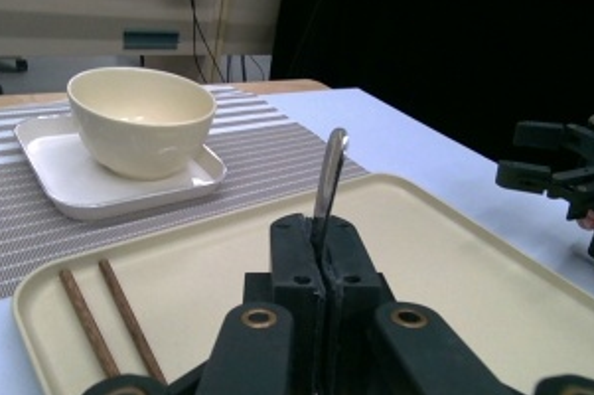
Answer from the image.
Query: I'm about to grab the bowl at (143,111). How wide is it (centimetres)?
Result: Somewhere near 10.2 centimetres.
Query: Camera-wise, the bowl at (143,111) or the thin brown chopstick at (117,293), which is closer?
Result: Closer: the thin brown chopstick
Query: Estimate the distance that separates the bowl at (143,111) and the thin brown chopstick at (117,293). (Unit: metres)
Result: Approximately 0.212 metres.
